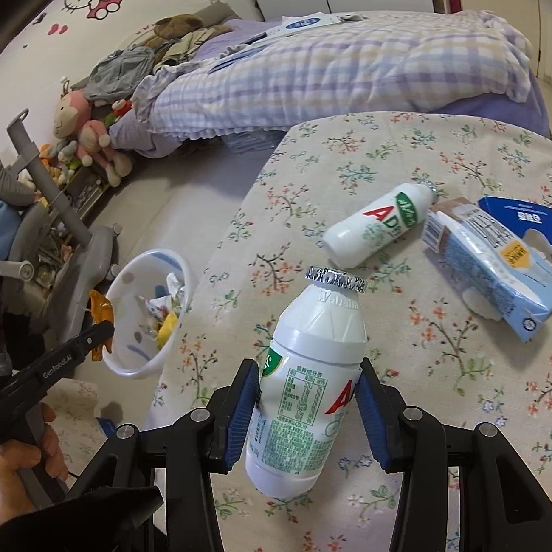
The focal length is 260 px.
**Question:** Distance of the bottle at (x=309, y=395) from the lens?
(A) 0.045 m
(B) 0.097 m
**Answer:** B

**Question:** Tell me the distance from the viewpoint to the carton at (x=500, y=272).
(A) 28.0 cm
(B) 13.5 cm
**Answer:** B

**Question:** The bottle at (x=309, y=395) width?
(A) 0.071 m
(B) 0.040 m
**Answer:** B

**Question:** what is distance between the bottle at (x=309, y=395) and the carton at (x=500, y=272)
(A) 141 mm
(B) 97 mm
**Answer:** A

